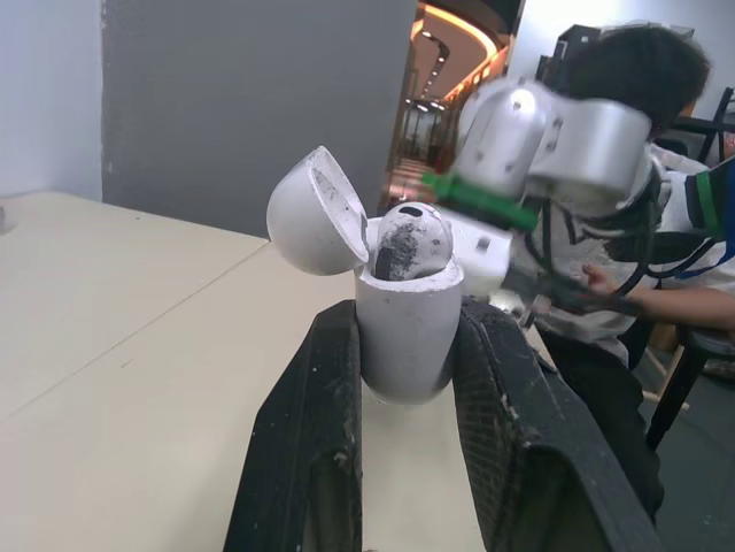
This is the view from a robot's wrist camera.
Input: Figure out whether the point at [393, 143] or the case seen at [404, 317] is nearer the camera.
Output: The case seen at [404, 317].
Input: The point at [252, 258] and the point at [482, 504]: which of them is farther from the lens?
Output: The point at [252, 258].
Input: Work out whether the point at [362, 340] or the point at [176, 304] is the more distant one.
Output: The point at [176, 304].
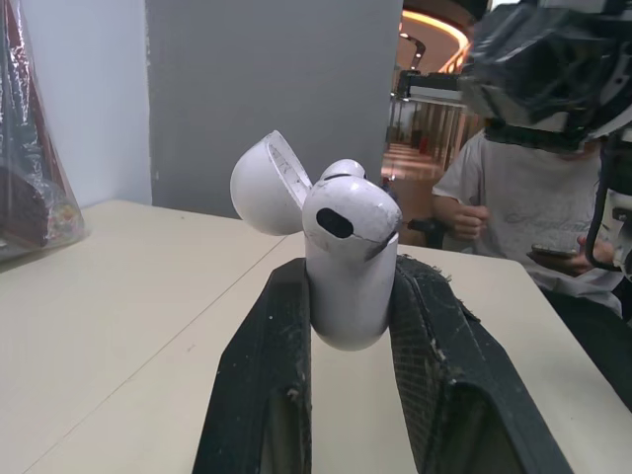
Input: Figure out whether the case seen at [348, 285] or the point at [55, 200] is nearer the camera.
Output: The case seen at [348, 285].
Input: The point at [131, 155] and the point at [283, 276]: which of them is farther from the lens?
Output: The point at [131, 155].
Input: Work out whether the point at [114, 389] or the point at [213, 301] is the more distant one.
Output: The point at [213, 301].
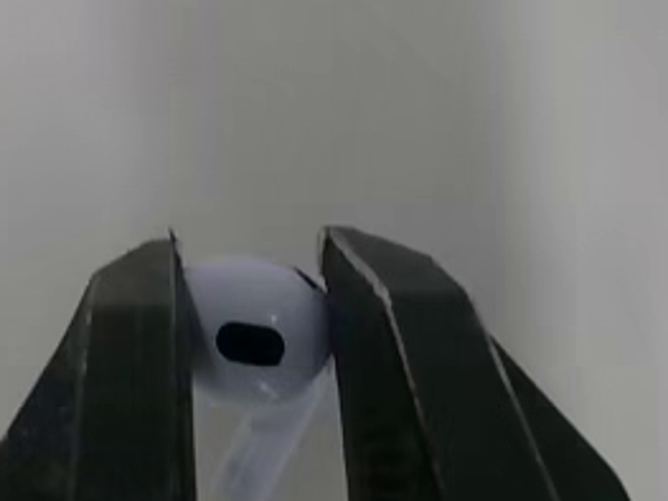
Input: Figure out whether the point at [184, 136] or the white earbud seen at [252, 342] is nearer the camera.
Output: The white earbud seen at [252, 342].
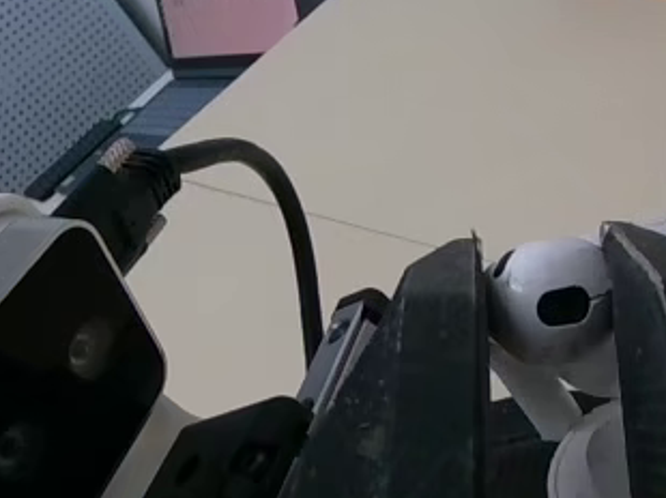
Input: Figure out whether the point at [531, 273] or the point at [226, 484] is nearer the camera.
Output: The point at [531, 273].
